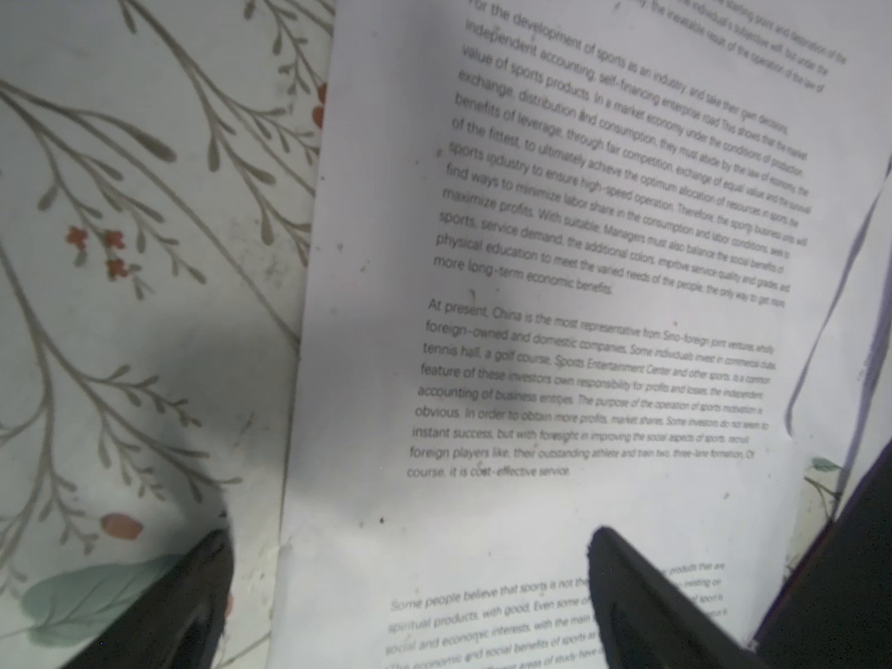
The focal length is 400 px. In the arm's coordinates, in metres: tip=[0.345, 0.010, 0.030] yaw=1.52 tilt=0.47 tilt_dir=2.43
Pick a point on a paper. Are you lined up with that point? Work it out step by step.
Paper: pixel (602, 162)
Where the gripper would land: (387, 514)
Offset right in the picture ~ 0.065 m
Offset up in the picture ~ 0.092 m
Picture right, in the arm's axes = (cos(yaw), sin(yaw)) = (cos(1.52), sin(1.52)) = (0.051, 0.999)
Picture up, in the arm's axes = (-sin(yaw), cos(yaw)) = (-0.999, 0.051)
Move = offset right * picture right + offset up * picture up = 0.065 * (0.051, 0.999) + 0.092 * (-0.999, 0.051) = (-0.089, 0.070) m
Target = tip + move = (0.345, 0.010) + (-0.089, 0.070) = (0.256, 0.080) m
Length of the move = sqrt((-0.089)**2 + 0.070**2) = 0.113 m
Lined up (within 0.02 m)? 0.113 >= 0.02, so no
